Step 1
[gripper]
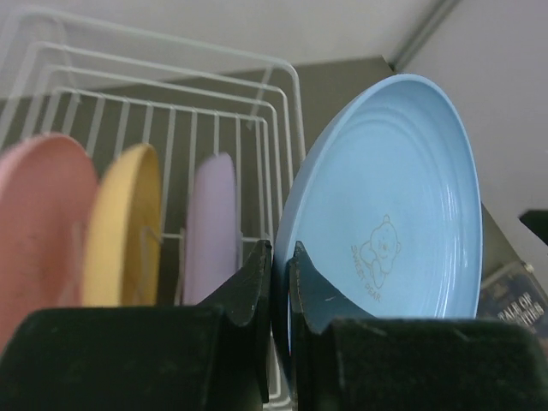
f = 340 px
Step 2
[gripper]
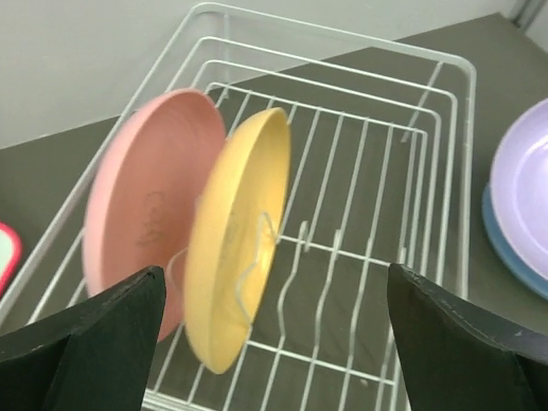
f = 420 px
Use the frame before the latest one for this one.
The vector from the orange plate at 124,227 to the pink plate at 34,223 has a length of 4.4 inches.
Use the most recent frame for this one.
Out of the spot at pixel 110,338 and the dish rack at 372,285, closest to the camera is the spot at pixel 110,338.
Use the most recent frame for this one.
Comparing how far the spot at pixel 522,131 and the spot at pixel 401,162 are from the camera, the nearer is the spot at pixel 522,131.
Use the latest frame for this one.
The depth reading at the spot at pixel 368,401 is 13.8 inches.
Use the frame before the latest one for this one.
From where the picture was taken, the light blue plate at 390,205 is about 7.9 inches away.
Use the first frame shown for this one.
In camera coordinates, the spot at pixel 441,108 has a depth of 7.7 inches.
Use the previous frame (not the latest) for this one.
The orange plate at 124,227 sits 7.9 inches from the camera.
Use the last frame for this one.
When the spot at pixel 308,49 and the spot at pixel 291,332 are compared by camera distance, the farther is the spot at pixel 308,49.
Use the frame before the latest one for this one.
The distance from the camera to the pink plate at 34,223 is 10.1 inches.
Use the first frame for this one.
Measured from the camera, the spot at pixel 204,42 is 19.0 inches away.
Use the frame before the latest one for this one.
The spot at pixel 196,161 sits 17.9 inches from the camera.
